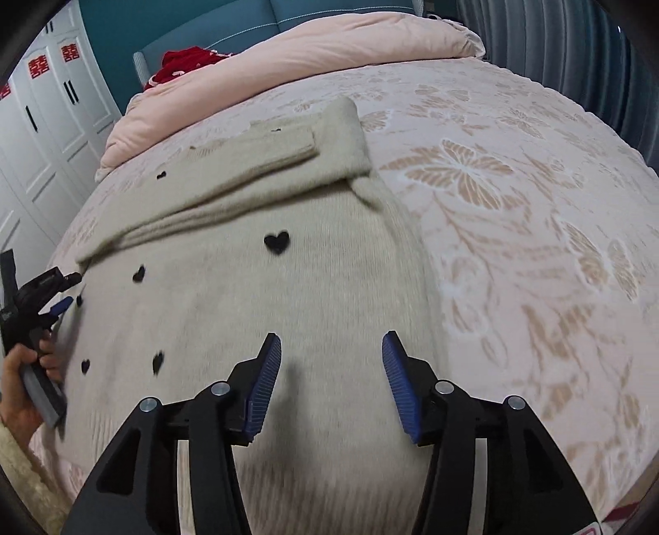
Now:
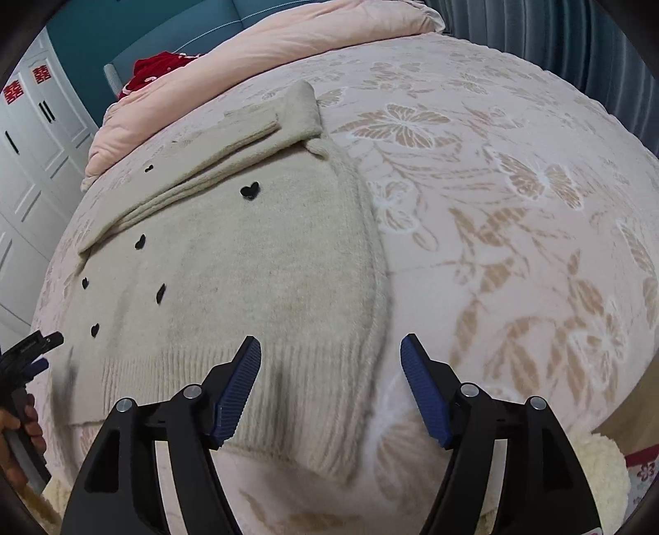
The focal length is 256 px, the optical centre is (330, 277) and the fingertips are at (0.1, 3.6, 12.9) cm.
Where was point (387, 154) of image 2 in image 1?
[450, 213]
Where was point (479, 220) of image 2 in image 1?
[550, 323]
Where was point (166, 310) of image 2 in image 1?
[165, 386]
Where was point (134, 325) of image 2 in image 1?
[126, 386]
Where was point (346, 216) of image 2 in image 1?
[408, 313]
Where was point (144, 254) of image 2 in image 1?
[142, 293]
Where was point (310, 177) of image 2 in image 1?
[357, 235]
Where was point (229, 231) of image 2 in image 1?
[246, 295]
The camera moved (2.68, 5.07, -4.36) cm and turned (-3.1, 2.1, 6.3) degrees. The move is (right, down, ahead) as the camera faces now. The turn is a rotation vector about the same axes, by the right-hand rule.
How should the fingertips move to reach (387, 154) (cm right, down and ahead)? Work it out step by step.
Match in image 1: (450, 213)
Lens distortion: too large to triangulate
Depth ≈ 23.1 cm
Right of the camera ≈ 5.7 cm
Down from the camera ≈ -12.3 cm
From the fingertips = (right, down, depth) - fingertips = (5.7, -12.3, 23.1) - (0.1, 3.6, 12.9) = (5.6, -15.9, 10.2) cm
Between the fingers? no
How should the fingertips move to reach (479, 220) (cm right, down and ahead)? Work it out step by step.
Match in image 1: (550, 323)
Lens distortion: too large to triangulate
Depth ≈ 16.6 cm
Right of the camera ≈ 11.2 cm
Down from the camera ≈ -4.3 cm
From the fingertips = (right, down, depth) - fingertips = (11.2, -4.3, 16.6) - (0.1, 3.6, 12.9) = (11.1, -7.9, 3.7) cm
Between the fingers? no
